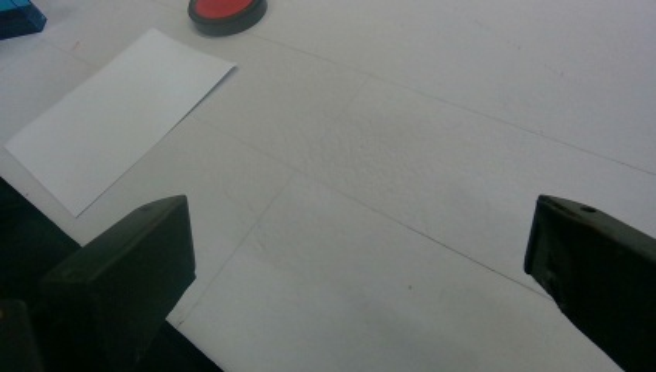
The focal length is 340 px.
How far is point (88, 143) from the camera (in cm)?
24.2
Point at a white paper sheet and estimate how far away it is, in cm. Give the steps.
Position in the image: (90, 137)
Endpoints: (40, 181), (185, 46)
Size in the image = sqrt((185 - 40)^2 + (181 - 46)^2) = 198 px
Physical size ≈ 14.8 cm
Depth = focal length * physical size / size in the image = 340 * 14.8 / 198 = 25.4 cm
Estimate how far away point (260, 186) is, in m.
0.206
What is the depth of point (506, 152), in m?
0.196
